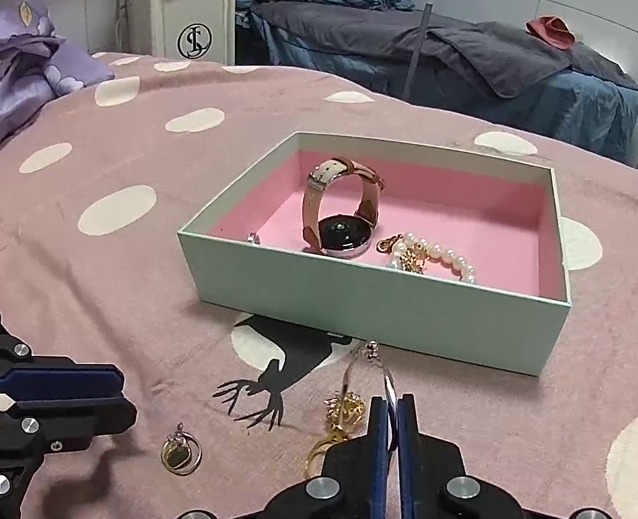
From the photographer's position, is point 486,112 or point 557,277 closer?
point 557,277

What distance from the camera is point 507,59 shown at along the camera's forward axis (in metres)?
0.726

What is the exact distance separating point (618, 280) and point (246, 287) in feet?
0.774

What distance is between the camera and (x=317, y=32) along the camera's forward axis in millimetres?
1289

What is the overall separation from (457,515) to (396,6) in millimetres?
1947

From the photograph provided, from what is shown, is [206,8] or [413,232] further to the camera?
[206,8]

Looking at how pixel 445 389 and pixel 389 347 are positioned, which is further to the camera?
pixel 389 347

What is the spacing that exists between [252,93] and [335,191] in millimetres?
272

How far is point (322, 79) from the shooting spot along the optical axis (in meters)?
0.554

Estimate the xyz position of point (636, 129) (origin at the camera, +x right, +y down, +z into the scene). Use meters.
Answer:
(0.996, -0.463, 1.000)

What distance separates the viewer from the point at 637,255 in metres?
0.239

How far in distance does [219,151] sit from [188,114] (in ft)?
0.424

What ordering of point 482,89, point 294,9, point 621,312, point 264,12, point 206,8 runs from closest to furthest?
point 621,312, point 482,89, point 206,8, point 294,9, point 264,12

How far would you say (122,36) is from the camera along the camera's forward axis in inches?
51.80

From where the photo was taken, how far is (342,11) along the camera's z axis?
1.407 m

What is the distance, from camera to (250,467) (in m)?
0.154

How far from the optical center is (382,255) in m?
0.265

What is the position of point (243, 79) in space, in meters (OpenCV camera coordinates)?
(-0.115, -0.258, 0.550)

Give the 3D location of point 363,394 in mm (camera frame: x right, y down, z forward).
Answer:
(19, 61, 179)

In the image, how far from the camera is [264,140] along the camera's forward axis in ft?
1.319

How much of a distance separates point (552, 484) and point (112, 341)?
0.230 metres

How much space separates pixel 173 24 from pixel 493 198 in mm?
1405

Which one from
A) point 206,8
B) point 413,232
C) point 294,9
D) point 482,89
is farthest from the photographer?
point 294,9
